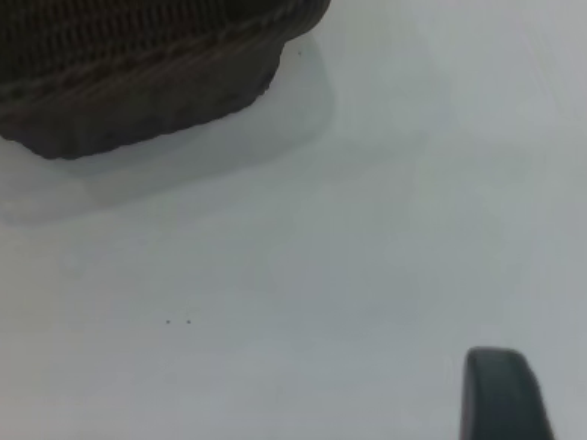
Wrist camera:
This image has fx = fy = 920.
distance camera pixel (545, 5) The depth is 22.3in.
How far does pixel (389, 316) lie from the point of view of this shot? Roughly 18.2in from the viewpoint.
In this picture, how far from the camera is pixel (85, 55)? I'd estimate 20.2in.
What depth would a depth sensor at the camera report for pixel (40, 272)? It's about 18.5in away.
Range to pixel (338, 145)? 20.1in or so.
